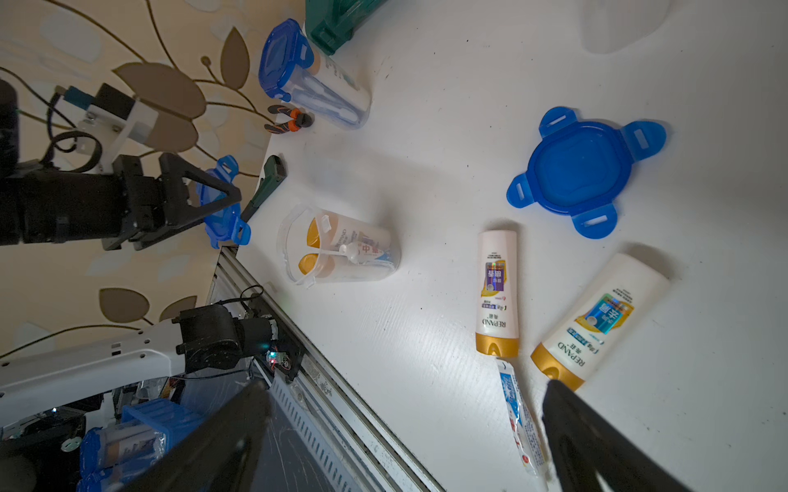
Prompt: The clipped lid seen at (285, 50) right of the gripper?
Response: Nope

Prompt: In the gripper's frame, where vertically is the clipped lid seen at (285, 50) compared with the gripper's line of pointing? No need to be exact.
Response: 13cm up

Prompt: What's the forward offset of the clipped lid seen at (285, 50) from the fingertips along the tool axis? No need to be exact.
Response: 34cm

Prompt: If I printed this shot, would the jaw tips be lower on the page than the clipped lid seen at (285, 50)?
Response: Yep

